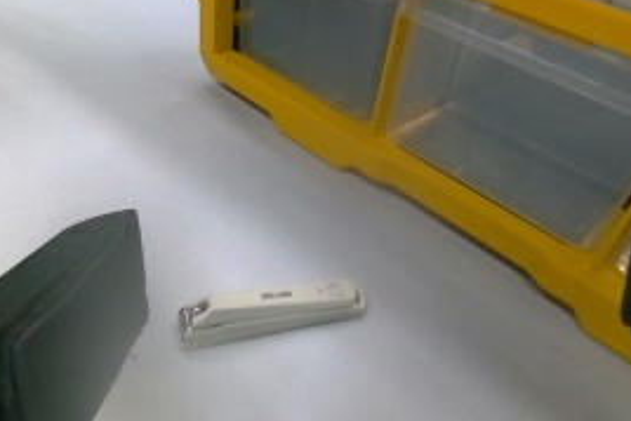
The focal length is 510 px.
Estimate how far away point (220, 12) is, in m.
0.303
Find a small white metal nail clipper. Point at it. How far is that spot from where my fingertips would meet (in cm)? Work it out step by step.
Where the fingertips would meet: pixel (378, 233), depth ≈ 11.2 cm
Small white metal nail clipper: pixel (271, 309), depth ≈ 18.4 cm
Forward = object depth - fingertip depth = 18.4 - 11.2 = 7.2 cm
Right of the fingertips ≈ -3.2 cm
Down from the fingertips ≈ 3.3 cm
Distance = √(forward² + right² + down²) = √(7.2² + (-3.2)² + 3.3²) = 8.5 cm
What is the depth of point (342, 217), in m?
0.250
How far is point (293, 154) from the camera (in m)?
0.285
